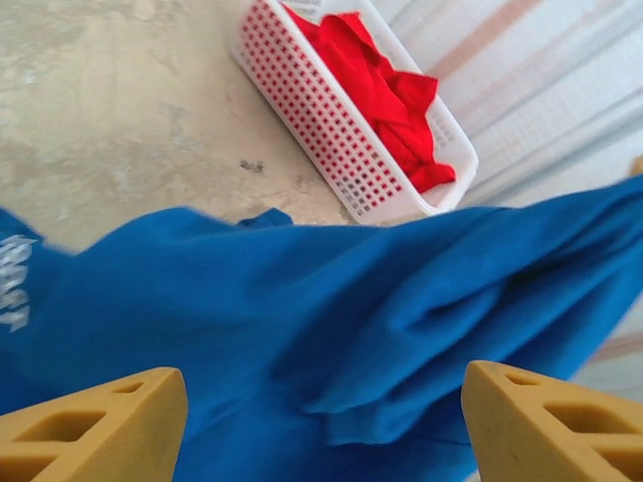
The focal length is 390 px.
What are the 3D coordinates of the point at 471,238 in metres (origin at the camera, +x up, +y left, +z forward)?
(0.000, -0.053, 0.133)

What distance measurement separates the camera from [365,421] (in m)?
0.150

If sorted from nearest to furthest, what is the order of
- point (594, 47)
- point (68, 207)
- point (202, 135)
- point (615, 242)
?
point (615, 242)
point (68, 207)
point (202, 135)
point (594, 47)

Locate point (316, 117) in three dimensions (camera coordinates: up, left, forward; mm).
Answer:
(132, 1, 430)

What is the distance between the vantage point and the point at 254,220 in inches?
14.23

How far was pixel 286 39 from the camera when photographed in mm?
399

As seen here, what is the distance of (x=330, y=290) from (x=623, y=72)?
1.961 ft

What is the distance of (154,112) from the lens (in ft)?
1.177

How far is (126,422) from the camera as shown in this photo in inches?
2.68

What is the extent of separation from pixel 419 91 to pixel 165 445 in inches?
22.57

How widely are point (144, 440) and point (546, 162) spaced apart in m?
0.667

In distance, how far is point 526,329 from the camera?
0.420ft

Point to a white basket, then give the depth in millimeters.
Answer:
[332, 131], 425 millimeters

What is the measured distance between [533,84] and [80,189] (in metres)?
0.606

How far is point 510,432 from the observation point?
0.072 metres

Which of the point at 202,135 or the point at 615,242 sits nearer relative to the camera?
the point at 615,242

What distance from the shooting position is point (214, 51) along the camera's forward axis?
45.8 cm

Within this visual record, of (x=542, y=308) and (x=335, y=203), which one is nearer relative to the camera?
(x=542, y=308)
